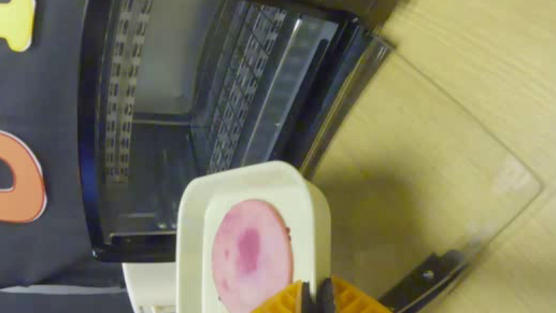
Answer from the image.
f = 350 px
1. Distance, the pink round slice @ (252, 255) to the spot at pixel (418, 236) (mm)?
107 mm
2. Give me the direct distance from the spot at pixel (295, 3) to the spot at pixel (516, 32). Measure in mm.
128 mm
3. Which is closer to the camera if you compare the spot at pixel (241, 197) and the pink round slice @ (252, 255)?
The pink round slice @ (252, 255)
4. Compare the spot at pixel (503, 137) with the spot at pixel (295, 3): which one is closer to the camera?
The spot at pixel (503, 137)
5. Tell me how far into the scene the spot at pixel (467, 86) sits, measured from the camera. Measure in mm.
167 mm
